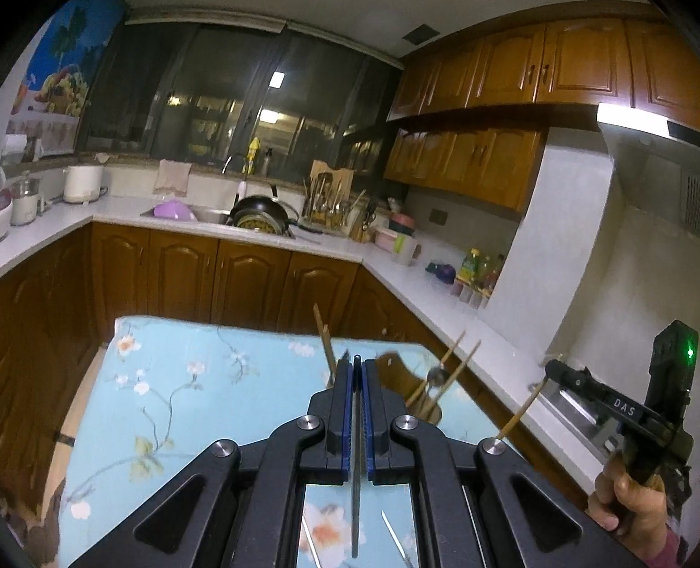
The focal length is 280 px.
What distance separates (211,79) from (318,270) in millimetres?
1543

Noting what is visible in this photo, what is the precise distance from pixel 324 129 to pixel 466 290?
56.21 inches

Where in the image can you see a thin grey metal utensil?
[355, 498]

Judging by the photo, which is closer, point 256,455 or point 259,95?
point 256,455

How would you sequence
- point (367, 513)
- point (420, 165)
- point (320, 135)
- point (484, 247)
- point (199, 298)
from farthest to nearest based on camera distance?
point (320, 135) > point (420, 165) > point (484, 247) > point (199, 298) > point (367, 513)

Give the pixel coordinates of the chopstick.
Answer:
[520, 413]

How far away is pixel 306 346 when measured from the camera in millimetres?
614

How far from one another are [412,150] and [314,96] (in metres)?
0.794

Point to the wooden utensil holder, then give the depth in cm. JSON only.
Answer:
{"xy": [407, 386], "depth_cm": 36.8}

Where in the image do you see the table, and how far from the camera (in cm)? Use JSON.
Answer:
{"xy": [185, 394], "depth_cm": 37.3}

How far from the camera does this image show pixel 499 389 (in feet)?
1.926

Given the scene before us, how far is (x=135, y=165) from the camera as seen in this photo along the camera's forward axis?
4.136ft

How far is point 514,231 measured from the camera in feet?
3.963

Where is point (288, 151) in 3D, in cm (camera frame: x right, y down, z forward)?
(-42.0, -90.2, 171.2)

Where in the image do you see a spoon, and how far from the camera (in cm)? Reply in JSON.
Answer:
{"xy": [437, 376], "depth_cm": 35.5}

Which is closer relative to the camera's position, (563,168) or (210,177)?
(563,168)

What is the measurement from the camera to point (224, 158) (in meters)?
1.584

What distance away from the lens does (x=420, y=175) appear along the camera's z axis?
1520 mm

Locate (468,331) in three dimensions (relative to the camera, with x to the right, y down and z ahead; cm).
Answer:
(40.4, 15.8, 88.1)

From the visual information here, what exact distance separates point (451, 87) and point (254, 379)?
156.1 cm

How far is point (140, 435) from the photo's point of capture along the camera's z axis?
0.264 m

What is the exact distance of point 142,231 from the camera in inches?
39.13
